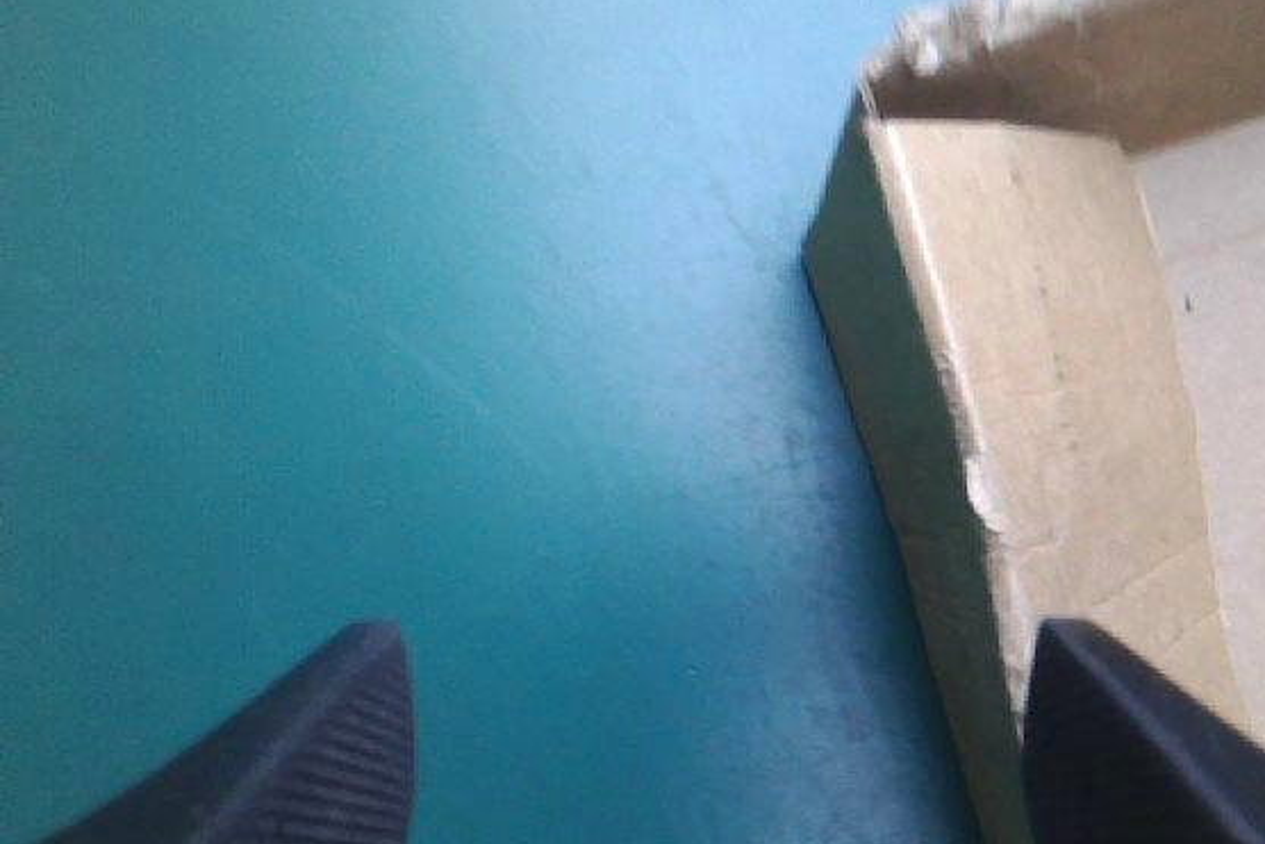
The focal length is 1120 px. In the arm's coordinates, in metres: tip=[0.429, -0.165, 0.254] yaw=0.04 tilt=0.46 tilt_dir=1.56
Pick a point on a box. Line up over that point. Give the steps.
Box: pixel (1129, 255)
Where the gripper would land: (709, 591)
Error right in the picture ≈ 0.104 m
Error up in the picture ≈ 0.082 m
Picture right, in the arm's axes = (cos(yaw), sin(yaw)) = (cos(0.04), sin(0.04)) = (0.999, 0.040)
Picture up, in the arm's axes = (-sin(yaw), cos(yaw)) = (-0.040, 0.999)
Move = error right × picture right + error up × picture up = 0.104 × (0.999, 0.040) + 0.082 × (-0.040, 0.999) = (0.101, 0.086) m
Goal = tip + move = (0.429, -0.165) + (0.101, 0.086) = (0.530, -0.079) m
Distance to move = √(0.101² + 0.086²) = 0.133 m
Lined up before moving (within 0.02 m)? 0.133 ≥ 0.02, so no
